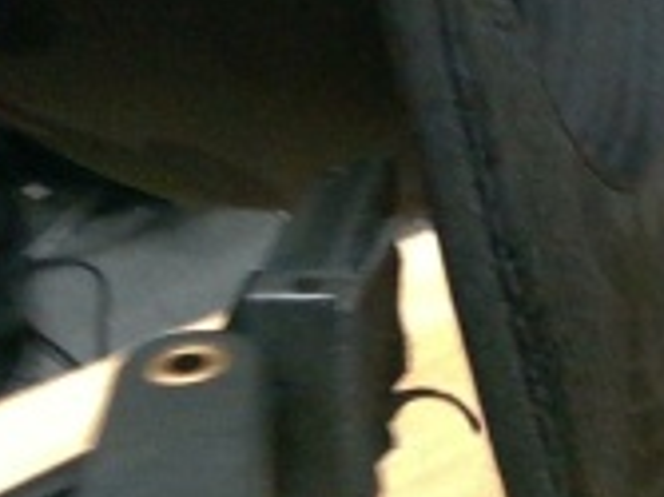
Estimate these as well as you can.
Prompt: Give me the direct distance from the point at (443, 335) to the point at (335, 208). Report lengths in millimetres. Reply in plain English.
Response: Taking depth into account, the point at (443, 335) and the point at (335, 208) are 356mm apart.

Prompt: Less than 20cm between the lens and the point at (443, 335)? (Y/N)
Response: N

